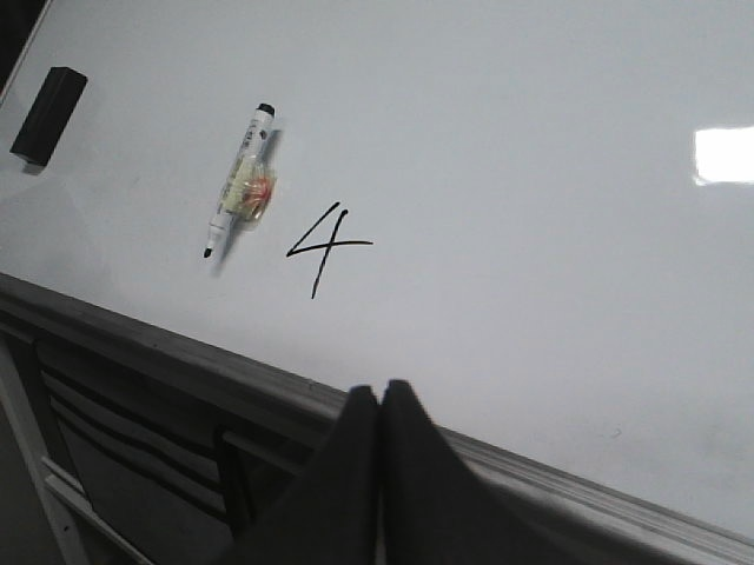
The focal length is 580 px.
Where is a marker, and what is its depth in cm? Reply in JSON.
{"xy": [220, 224], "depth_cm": 45.1}
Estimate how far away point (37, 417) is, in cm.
98.7
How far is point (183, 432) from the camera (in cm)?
58.7
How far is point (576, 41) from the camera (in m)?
0.347
